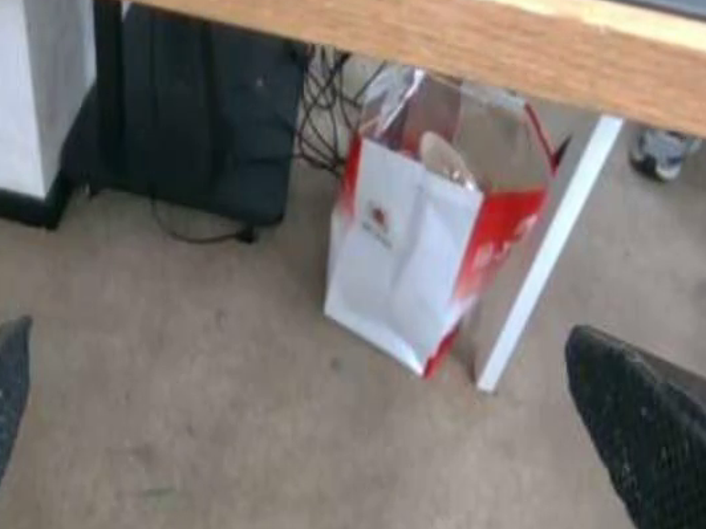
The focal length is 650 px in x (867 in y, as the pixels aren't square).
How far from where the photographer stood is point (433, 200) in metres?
1.03

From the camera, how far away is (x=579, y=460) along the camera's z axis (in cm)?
115.7

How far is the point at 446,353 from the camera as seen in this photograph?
122.4 cm

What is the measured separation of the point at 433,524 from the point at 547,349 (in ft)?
1.27

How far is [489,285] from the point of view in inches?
47.52

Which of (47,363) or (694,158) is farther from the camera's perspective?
(694,158)

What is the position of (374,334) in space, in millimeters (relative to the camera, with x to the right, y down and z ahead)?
(34, 97, 1178)

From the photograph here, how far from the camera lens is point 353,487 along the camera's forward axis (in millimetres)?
1033

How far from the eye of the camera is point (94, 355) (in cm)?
104.9

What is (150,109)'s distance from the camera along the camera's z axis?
1300 millimetres

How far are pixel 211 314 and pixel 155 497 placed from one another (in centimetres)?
29.2

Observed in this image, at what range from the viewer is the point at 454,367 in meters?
1.21

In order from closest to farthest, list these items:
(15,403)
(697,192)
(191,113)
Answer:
(15,403) → (191,113) → (697,192)

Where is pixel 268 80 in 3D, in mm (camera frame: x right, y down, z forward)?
(-187, -299, 1423)

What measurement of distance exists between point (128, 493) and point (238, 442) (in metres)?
0.19

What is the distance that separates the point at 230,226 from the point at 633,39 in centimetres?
111.2

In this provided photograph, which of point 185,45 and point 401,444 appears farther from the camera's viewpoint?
point 185,45

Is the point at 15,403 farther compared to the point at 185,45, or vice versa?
the point at 185,45

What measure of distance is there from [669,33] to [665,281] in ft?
4.50

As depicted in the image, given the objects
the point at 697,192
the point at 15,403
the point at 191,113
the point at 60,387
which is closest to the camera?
the point at 15,403

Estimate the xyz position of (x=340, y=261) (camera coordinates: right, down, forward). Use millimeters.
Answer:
(-26, -1, 1143)

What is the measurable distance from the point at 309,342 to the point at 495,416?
13.14 inches

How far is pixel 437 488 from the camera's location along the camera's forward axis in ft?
3.49
